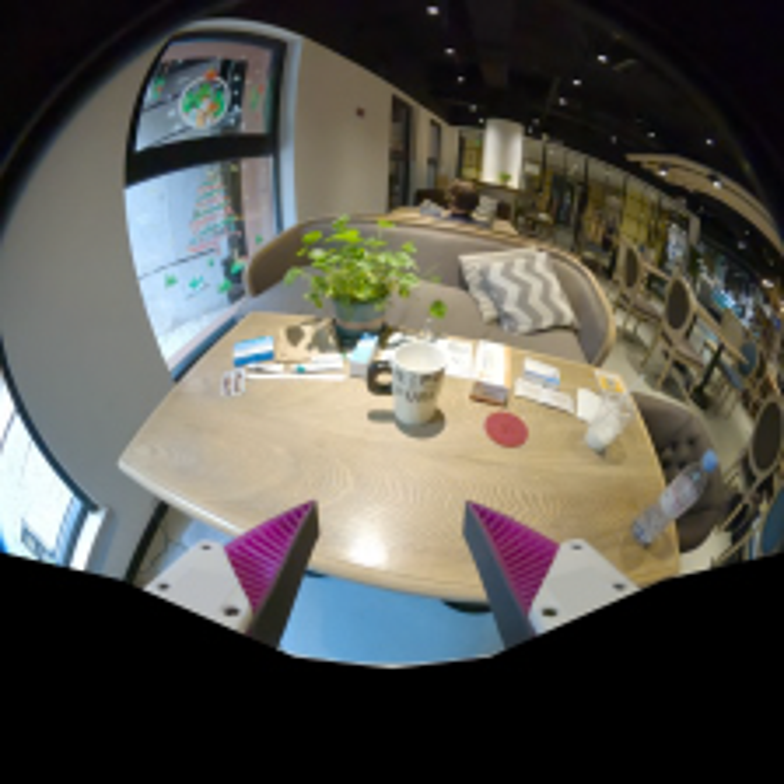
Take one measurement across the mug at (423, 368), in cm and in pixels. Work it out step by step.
True span: about 11.8 cm
Opposite edges: (393, 399), (440, 352)
Apparent span = sqrt((440 - 393)^2 + (399 - 352)^2) = 66 px
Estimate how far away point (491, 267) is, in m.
1.34
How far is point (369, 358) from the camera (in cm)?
65.5
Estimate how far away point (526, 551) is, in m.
0.10
